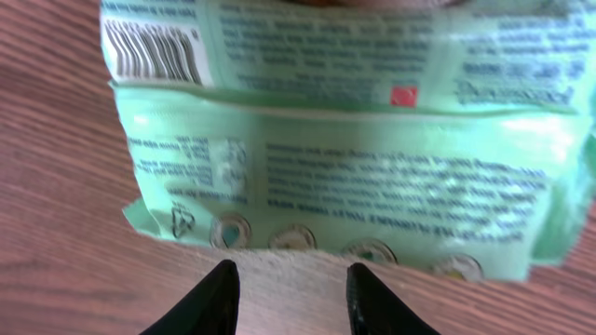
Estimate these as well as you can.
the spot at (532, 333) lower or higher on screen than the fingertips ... lower
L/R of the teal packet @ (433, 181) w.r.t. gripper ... right
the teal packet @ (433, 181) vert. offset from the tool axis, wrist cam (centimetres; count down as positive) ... -3.5
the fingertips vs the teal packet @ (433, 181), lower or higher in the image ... lower
